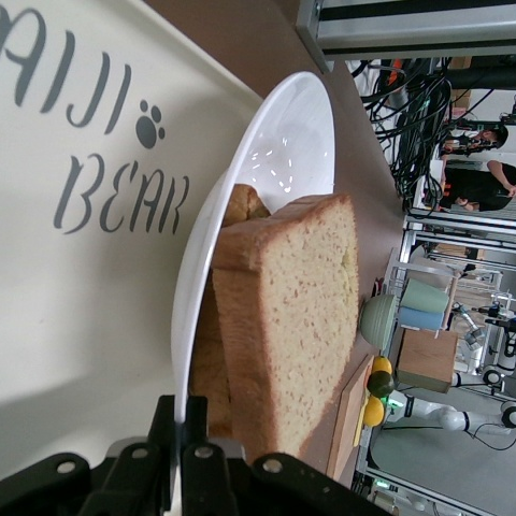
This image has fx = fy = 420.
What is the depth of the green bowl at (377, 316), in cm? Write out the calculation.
Physical size ≈ 10.4 cm
Opposite edges: (372, 344), (380, 296)
Apparent size = √((380 − 372)² + (344 − 296)²) = 49 px
Distance = focal length × physical size ÷ apparent size = 420 × 10.4 ÷ 49 = 89.1 cm
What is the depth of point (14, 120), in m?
0.13
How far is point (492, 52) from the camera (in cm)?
27.5
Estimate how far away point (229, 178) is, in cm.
14.0
